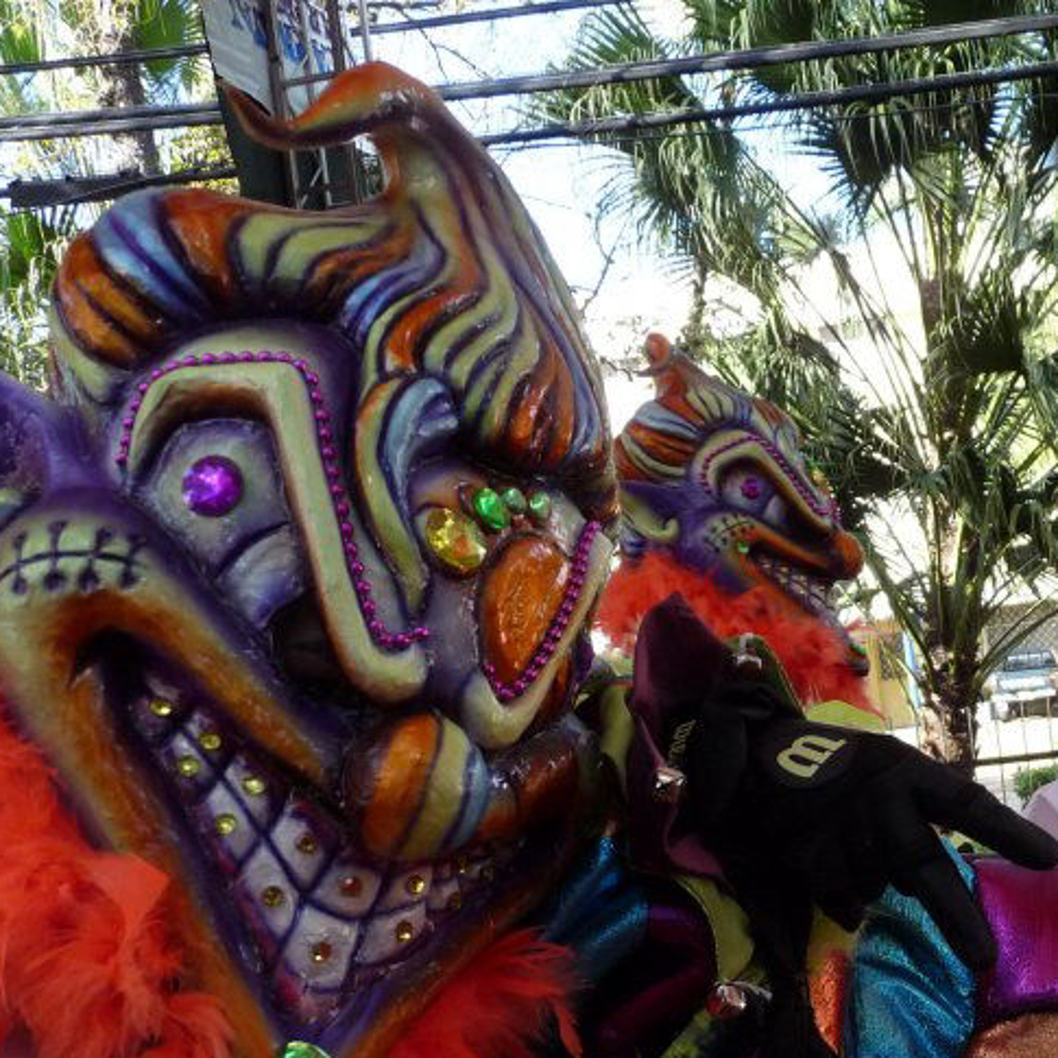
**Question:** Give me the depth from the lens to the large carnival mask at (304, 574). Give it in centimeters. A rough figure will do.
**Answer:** about 135 centimeters

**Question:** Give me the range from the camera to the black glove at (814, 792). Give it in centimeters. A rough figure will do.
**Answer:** about 148 centimeters

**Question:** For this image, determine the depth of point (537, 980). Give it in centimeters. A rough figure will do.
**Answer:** about 150 centimeters

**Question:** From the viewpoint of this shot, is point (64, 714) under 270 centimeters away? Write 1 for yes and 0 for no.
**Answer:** 1

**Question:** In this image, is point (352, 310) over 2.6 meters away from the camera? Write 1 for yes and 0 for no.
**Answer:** 0

